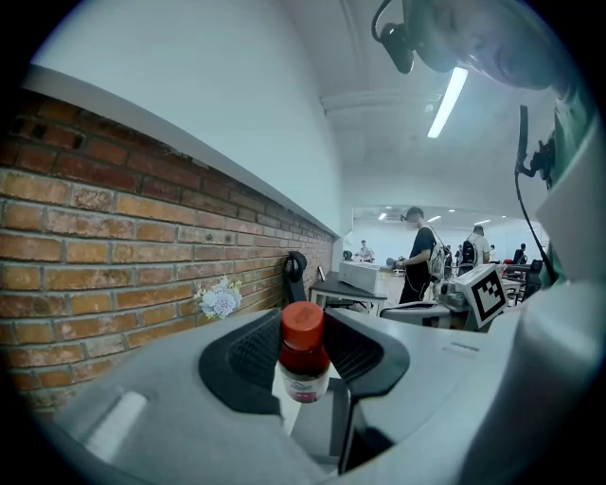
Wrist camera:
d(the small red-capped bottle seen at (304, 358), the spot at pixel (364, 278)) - 1567 millimetres
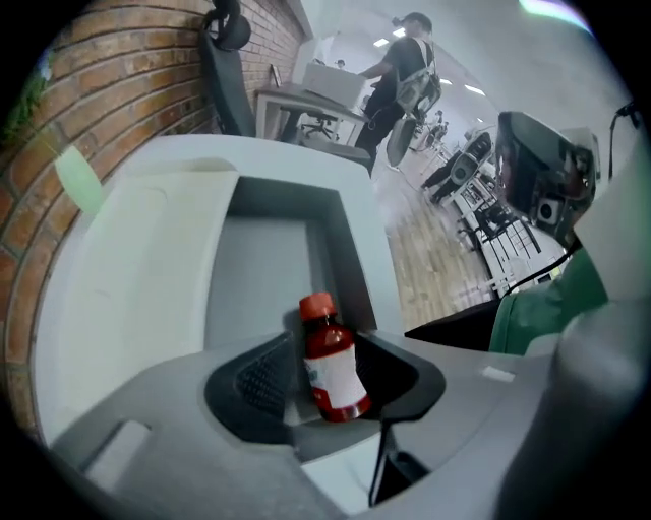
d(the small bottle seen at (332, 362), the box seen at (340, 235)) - 127 millimetres
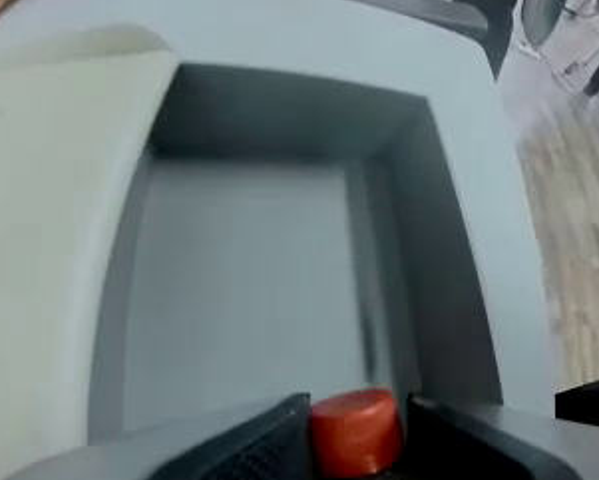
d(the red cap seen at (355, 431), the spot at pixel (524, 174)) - 1650 millimetres
